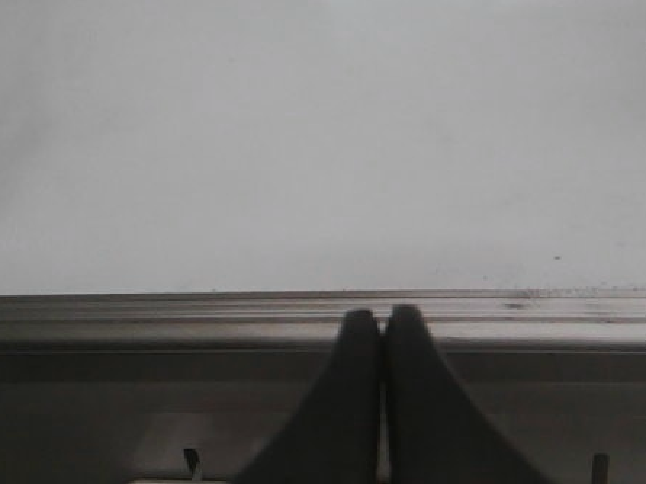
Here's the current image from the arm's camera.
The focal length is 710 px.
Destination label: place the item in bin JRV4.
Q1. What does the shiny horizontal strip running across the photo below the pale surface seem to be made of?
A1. It seems to be made of metal.

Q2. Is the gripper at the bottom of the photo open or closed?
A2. Closed or nearly closed

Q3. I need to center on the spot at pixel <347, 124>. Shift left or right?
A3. Left.

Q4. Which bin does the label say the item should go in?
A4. The label says the item should go in bin JRV4.

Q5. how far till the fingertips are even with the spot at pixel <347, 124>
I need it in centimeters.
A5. 16.1 centimeters.

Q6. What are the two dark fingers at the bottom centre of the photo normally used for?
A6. They are normally used for gripping and holding objects.

